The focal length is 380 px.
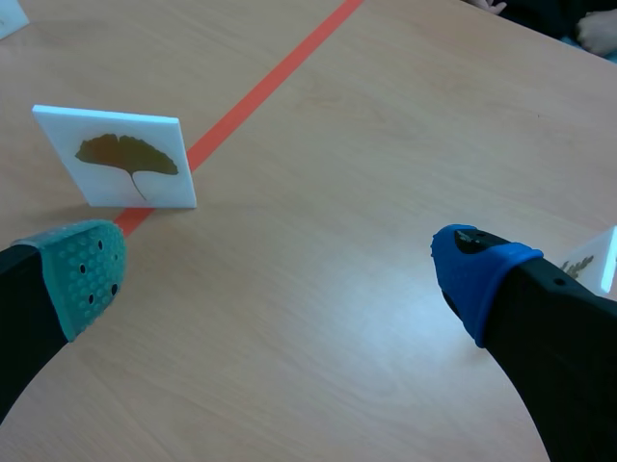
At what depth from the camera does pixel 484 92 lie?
0.461m

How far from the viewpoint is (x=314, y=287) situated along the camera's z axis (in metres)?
0.320

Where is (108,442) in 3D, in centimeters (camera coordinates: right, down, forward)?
(-13.8, 14.3, 24.9)

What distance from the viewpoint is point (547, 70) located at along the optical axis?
49.5 centimetres

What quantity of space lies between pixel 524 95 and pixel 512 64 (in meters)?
0.059

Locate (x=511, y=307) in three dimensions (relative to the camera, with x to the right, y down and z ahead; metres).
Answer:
(0.044, 0.017, 0.083)

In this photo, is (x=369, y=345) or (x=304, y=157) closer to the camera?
(x=369, y=345)

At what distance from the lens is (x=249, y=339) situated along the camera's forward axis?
0.961ft

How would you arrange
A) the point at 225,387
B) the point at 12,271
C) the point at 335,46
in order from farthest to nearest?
the point at 335,46 > the point at 225,387 > the point at 12,271

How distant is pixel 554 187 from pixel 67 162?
0.458 m

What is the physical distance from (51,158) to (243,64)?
22.3cm

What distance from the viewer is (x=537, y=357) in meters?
0.076

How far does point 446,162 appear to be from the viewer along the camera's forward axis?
40.2cm

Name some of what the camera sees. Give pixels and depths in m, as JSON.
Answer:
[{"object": "ginkgo card", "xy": [120, 156], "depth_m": 0.269}]

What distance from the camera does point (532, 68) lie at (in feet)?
1.619

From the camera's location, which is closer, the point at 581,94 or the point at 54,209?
the point at 54,209

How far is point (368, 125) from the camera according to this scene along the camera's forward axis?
414 millimetres

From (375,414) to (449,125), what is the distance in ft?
1.037
